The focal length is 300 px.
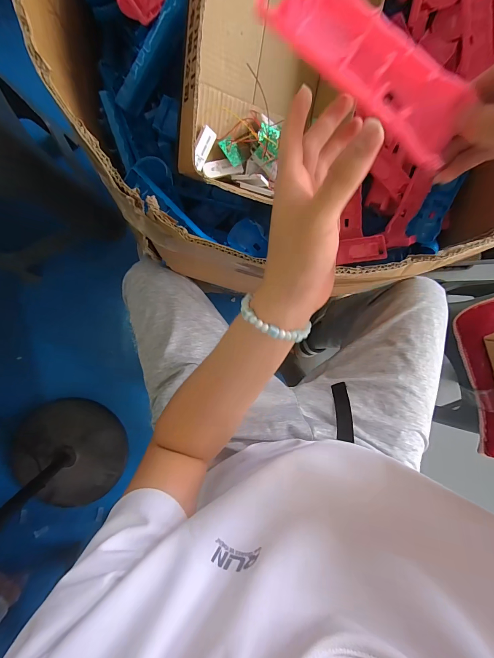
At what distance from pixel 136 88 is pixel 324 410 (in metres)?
0.54

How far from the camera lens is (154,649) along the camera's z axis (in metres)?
0.17

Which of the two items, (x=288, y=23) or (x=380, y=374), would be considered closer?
(x=288, y=23)

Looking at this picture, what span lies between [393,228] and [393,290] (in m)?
0.13

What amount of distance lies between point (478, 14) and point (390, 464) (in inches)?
23.85

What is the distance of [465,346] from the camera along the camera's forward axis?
62.9 centimetres

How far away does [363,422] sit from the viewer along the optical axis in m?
0.48

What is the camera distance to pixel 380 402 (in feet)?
1.62

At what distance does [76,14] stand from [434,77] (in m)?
0.46

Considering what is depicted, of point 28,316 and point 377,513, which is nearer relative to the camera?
point 377,513

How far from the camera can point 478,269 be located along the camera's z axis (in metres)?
1.12

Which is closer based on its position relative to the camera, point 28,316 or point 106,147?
point 106,147

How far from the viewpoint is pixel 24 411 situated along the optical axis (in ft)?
3.54

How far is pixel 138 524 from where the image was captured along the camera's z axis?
240mm

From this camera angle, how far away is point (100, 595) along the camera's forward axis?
18.7cm

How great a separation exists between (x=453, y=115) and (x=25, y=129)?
936 mm

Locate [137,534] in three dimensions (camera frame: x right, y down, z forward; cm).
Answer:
(-8.4, 15.7, 23.1)

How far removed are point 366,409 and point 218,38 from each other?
54.7cm

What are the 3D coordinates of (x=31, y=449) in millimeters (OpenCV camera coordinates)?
(-714, 400, 1004)

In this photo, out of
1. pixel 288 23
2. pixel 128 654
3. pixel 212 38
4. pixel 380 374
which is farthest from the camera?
pixel 380 374

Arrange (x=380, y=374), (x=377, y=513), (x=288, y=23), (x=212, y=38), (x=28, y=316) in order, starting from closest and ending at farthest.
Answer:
1. (x=288, y=23)
2. (x=377, y=513)
3. (x=212, y=38)
4. (x=380, y=374)
5. (x=28, y=316)

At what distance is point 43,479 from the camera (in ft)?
2.77

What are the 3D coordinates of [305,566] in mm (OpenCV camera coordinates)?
(43, 177, 225)
